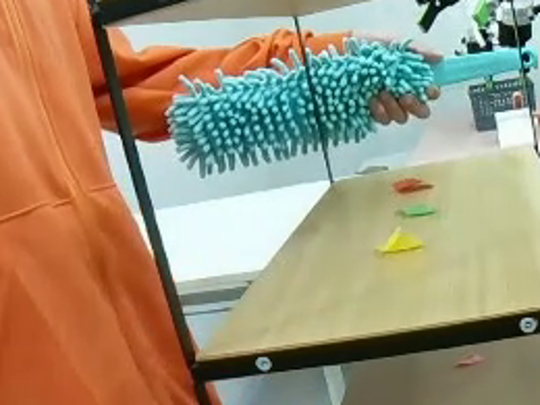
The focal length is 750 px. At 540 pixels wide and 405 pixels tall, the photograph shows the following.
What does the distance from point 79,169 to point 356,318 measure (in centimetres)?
35.1

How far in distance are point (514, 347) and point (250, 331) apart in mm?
343

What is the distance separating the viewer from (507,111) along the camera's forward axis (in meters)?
2.157

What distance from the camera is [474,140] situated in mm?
2062

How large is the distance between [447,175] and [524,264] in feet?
0.839

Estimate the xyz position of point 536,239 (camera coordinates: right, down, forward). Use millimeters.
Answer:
(152, 21, 410)

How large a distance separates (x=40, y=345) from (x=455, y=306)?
1.071ft

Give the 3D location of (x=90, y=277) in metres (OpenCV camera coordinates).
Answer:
(-0.143, 0.058, 0.584)

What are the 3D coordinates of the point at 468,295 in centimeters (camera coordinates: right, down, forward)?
(9.6, 4.5, 35.4)

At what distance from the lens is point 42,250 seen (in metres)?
0.551

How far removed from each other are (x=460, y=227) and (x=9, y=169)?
32.7cm

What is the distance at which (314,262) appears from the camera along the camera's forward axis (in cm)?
47.6

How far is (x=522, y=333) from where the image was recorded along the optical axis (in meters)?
0.322

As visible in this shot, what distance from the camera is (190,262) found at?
47.84 inches

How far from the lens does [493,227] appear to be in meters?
0.456

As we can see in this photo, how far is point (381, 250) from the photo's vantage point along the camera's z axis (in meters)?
0.468

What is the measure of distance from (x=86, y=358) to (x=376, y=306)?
281 millimetres

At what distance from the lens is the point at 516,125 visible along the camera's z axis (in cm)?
205.7
